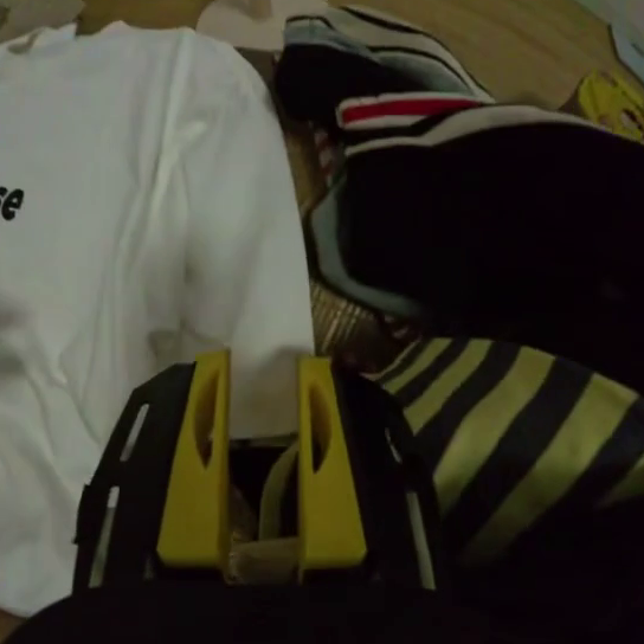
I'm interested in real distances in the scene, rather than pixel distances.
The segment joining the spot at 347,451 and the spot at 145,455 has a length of 5 centimeters.
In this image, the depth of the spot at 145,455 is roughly 7 centimeters.
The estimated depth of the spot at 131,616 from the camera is 3 centimeters.
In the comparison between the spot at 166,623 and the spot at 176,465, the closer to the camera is the spot at 166,623.
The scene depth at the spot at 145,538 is 5 centimeters.
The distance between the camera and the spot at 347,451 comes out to 8 centimeters.
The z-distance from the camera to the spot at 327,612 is 4 centimeters.
